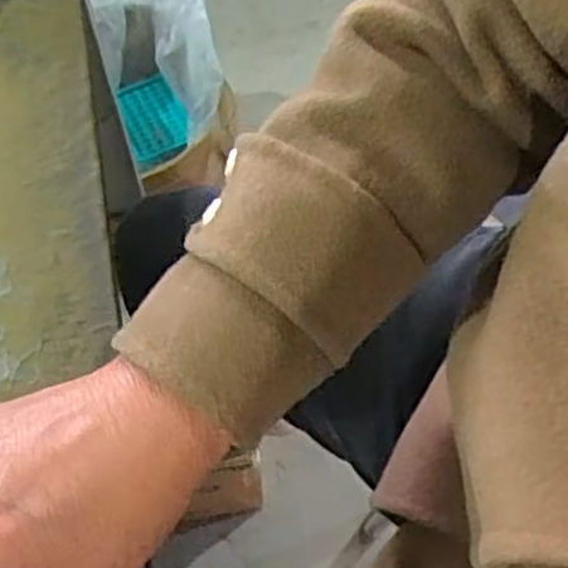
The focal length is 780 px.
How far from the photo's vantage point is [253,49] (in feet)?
4.78

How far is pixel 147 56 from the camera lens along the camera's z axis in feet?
3.65

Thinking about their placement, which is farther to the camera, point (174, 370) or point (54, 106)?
point (54, 106)

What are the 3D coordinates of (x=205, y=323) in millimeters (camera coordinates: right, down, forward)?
(-27, 13, 267)

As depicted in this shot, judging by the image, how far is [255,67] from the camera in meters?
1.44

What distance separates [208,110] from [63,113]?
2.044ft

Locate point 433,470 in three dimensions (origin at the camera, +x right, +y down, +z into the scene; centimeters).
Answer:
(7.1, 8.8, 36.9)

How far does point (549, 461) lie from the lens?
0.23 metres

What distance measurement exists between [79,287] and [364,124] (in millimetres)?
175

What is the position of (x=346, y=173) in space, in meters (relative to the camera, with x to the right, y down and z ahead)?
(0.022, -0.040, 0.279)

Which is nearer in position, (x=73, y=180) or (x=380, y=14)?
(x=380, y=14)

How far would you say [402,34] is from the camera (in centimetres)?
29.6

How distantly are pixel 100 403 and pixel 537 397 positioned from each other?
0.464 ft

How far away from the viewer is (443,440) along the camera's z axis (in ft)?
1.21

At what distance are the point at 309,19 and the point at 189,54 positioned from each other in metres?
0.55

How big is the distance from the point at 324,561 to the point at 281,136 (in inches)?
31.15

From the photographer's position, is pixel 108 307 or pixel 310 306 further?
pixel 108 307

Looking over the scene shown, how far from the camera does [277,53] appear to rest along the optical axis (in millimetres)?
1460

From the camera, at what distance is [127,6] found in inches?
41.64

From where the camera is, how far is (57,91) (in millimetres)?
454

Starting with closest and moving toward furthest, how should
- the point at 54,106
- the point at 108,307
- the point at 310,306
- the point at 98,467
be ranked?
the point at 98,467 → the point at 310,306 → the point at 108,307 → the point at 54,106

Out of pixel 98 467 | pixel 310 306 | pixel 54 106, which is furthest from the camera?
pixel 54 106

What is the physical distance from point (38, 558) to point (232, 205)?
0.14 metres
